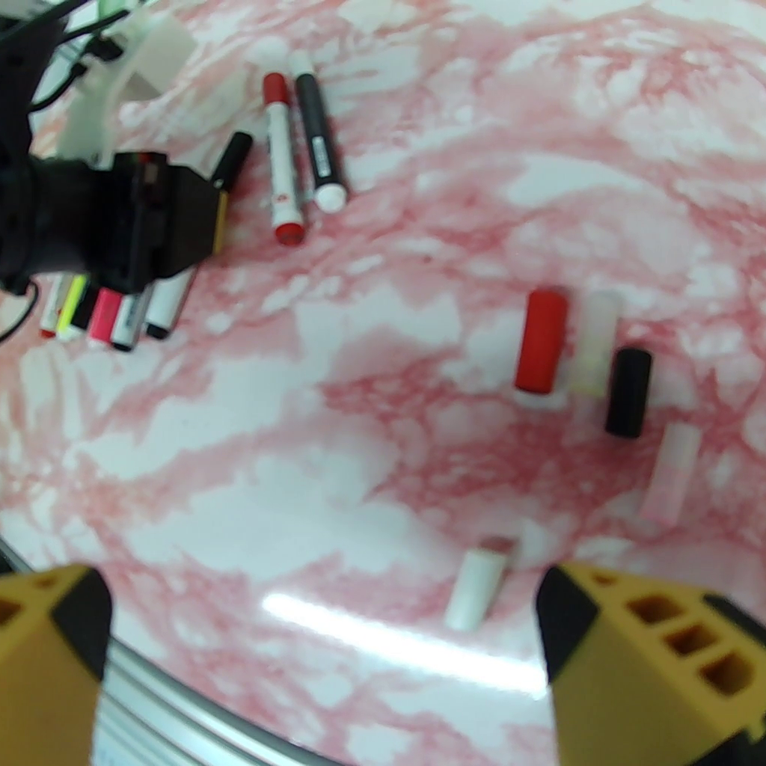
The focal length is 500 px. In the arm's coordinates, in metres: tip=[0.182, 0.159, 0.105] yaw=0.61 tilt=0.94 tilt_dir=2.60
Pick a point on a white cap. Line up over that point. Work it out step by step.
White cap: pixel (482, 570)
Spot straight below the gripper: (460, 570)
Offset right in the image ≈ 0.008 m
Offset up in the image ≈ -0.001 m
Image right, in the arm's axes = (cos(yaw), sin(yaw)) = (cos(0.61), sin(0.61)) = (0.820, 0.573)
Image up, in the arm's axes = (-sin(yaw), cos(yaw)) = (-0.573, 0.820)
Move = offset right · image right + offset up · image up = 0.008 · (0.820, 0.573) + (-0.001) · (-0.573, 0.820) = (0.007, 0.004) m
Target = tip + move = (0.182, 0.159) + (0.007, 0.004) = (0.189, 0.163) m
Distance to move = √(0.007² + 0.004²) = 0.008 m
Lined up before the move (within 0.02 m)? 0.008 < 0.02, so yes
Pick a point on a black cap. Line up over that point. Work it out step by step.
Black cap: pixel (631, 363)
Spot straight below the gripper: (460, 570)
Offset right in the image ≈ 0.073 m
Offset up in the image ≈ 0.066 m
Image right, in the arm's axes = (cos(yaw), sin(yaw)) = (cos(0.61), sin(0.61)) = (0.820, 0.573)
Image up, in the arm's axes = (-sin(yaw), cos(yaw)) = (-0.573, 0.820)
Move = offset right · image right + offset up · image up = 0.073 · (0.820, 0.573) + 0.066 · (-0.573, 0.820) = (0.022, 0.096) m
Target = tip + move = (0.182, 0.159) + (0.022, 0.096) = (0.204, 0.255) m
Distance to move = √(0.022² + 0.096²) = 0.098 m
Lined up before the move (within 0.02 m)? 0.098 ≥ 0.02, so no
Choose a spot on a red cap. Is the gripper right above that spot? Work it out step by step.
Red cap: pixel (275, 86)
Spot straight below the gripper: (460, 570)
Offset right in the image ≈ -0.082 m
Offset up in the image ≈ 0.288 m
Image right, in the arm's axes = (cos(yaw), sin(yaw)) = (cos(0.61), sin(0.61)) = (0.820, 0.573)
Image up, in the arm's axes = (-sin(yaw), cos(yaw)) = (-0.573, 0.820)
Move = offset right · image right + offset up · image up = -0.082 · (0.820, 0.573) + 0.288 · (-0.573, 0.820) = (-0.232, 0.189) m
Target = tip + move = (0.182, 0.159) + (-0.232, 0.189) = (-0.050, 0.348) m
Distance to move = √((-0.232)² + 0.189²) = 0.299 m
Lined up (within 0.02 m)? 0.299 ≥ 0.02, so no
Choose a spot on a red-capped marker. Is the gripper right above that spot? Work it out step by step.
Red-capped marker: pixel (285, 209)
Spot straight below the gripper: (460, 570)
Offset right in the image ≈ -0.072 m
Offset up in the image ≈ 0.177 m
Image right, in the arm's axes = (cos(yaw), sin(yaw)) = (cos(0.61), sin(0.61)) = (0.820, 0.573)
Image up, in the arm's axes = (-sin(yaw), cos(yaw)) = (-0.573, 0.820)
Move = offset right · image right + offset up · image up = -0.072 · (0.820, 0.573) + 0.177 · (-0.573, 0.820) = (-0.160, 0.104) m
Target = tip + move = (0.182, 0.159) + (-0.160, 0.104) = (0.022, 0.263) m
Distance to move = √((-0.160)² + 0.104²) = 0.191 m
Lined up (within 0.02 m)? 0.191 ≥ 0.02, so no
